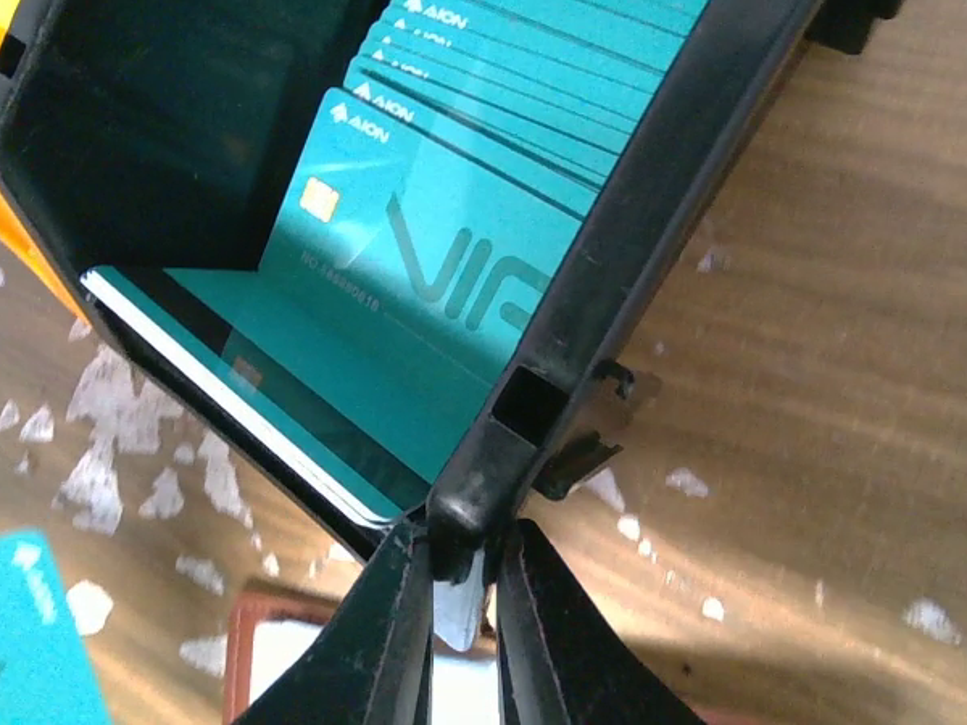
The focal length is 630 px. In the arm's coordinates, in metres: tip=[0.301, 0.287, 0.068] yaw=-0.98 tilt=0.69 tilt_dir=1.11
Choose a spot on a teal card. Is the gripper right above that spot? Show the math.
Teal card: at (16, 667)
Going straight down, the gripper lands at: (465, 557)
Gap right in the picture ≈ -0.097 m
Gap up in the picture ≈ -0.029 m
Picture right, in the arm's axes = (cos(yaw), sin(yaw)) = (cos(-0.98), sin(-0.98)) = (0.557, -0.830)
Picture up, in the arm's axes = (-sin(yaw), cos(yaw)) = (0.830, 0.557)
Move = gap right × picture right + gap up × picture up = -0.097 × (0.557, -0.830) + (-0.029) × (0.830, 0.557) = (-0.078, 0.064) m
Target = tip + move = (0.301, 0.287) + (-0.078, 0.064) = (0.223, 0.351) m
Length of the move = √((-0.078)² + 0.064²) = 0.101 m
Lined up (within 0.02 m)? 0.101 ≥ 0.02, so no
